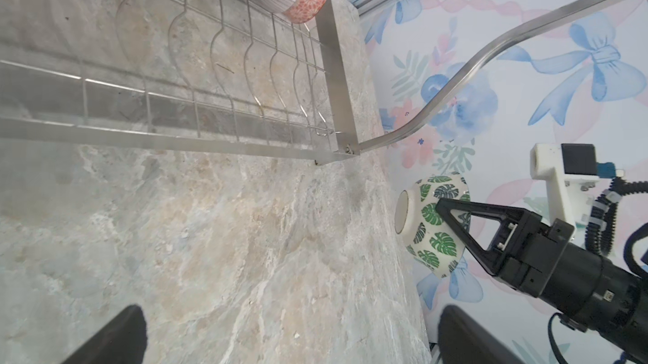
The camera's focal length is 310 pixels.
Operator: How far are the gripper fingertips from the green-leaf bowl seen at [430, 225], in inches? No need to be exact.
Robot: 12 in.
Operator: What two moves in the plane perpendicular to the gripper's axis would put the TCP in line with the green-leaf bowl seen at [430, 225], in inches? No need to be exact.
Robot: Right by 6 in; down by 6 in.
